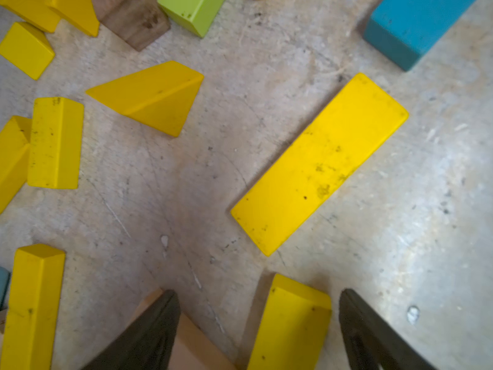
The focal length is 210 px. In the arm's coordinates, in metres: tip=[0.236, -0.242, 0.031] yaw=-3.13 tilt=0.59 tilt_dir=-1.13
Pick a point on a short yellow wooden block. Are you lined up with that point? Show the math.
Short yellow wooden block: at (293, 321)
Spot straight below the gripper: (268, 281)
Error right in the image ≈ 0.015 m
Error up in the image ≈ -0.011 m
Image right, in the arm's axes = (cos(yaw), sin(yaw)) = (cos(-3.13), sin(-3.13)) = (-1.000, -0.012)
Image up, in the arm's axes = (-sin(yaw), cos(yaw)) = (0.012, -1.000)
Move = error right × image right + error up × image up = 0.015 × (-1.000, -0.012) + (-0.011) × (0.012, -1.000) = (-0.015, 0.011) m
Target = tip + move = (0.236, -0.242) + (-0.015, 0.011) = (0.221, -0.231) m
Distance to move = √((-0.015)² + 0.011²) = 0.019 m
Lined up (within 0.02 m)? 0.019 < 0.02, so yes
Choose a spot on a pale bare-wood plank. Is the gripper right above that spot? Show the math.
Pale bare-wood plank: at (188, 340)
Spot straight below the gripper: (268, 281)
Error right in the image ≈ -0.044 m
Error up in the image ≈ -0.031 m
Image right, in the arm's axes = (cos(yaw), sin(yaw)) = (cos(-3.13), sin(-3.13)) = (-1.000, -0.012)
Image up, in the arm's axes = (-sin(yaw), cos(yaw)) = (0.012, -1.000)
Move = error right × image right + error up × image up = -0.044 × (-1.000, -0.012) + (-0.031) × (0.012, -1.000) = (0.044, 0.032) m
Target = tip + move = (0.236, -0.242) + (0.044, 0.032) = (0.280, -0.210) m
Distance to move = √(0.044² + 0.032²) = 0.054 m
Lined up (within 0.02 m)? 0.054 ≥ 0.02, so no
